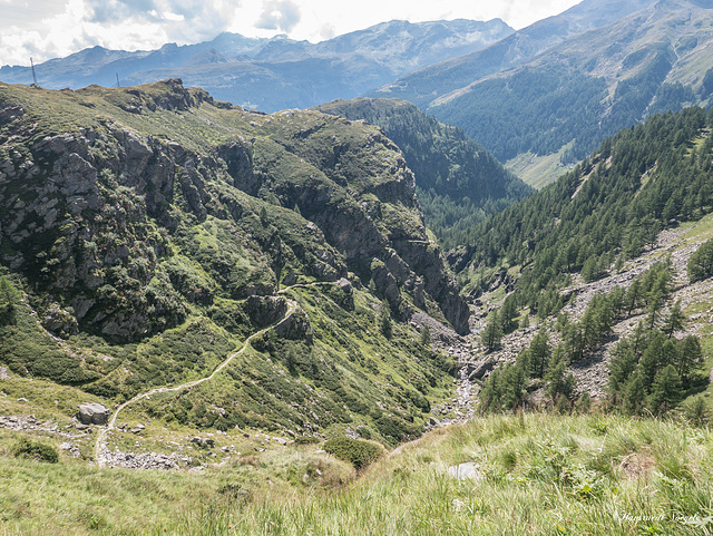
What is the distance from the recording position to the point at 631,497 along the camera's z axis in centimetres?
415

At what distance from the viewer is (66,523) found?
37.6 ft

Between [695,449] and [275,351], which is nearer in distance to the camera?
[695,449]

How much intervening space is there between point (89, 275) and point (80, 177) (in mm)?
22625

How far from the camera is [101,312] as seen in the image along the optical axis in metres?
57.4

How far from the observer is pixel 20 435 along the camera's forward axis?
2545 centimetres

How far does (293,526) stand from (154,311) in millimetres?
70854

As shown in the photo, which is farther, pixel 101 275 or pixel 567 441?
pixel 101 275

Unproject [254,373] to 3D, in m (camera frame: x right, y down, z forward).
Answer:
(-19.52, 20.26, 66.31)

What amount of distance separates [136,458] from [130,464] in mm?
1109

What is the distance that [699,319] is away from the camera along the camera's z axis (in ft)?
225

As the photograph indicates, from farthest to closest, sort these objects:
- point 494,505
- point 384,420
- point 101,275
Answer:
point 384,420 → point 101,275 → point 494,505

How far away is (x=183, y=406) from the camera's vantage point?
49062mm

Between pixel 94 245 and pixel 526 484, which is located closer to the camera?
pixel 526 484

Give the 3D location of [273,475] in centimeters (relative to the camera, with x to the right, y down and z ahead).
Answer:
(-478, 1193, 1994)

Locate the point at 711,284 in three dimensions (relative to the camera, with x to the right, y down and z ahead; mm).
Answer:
(81003, 3815, 79062)

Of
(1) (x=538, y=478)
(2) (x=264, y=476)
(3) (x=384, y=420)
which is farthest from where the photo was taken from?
(3) (x=384, y=420)

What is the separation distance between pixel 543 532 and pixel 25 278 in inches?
2859

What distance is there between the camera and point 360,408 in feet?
256

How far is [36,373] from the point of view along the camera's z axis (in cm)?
4250

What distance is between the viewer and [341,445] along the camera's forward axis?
80.2 feet

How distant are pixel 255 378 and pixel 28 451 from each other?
46.9m

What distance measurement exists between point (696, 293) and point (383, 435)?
77679mm
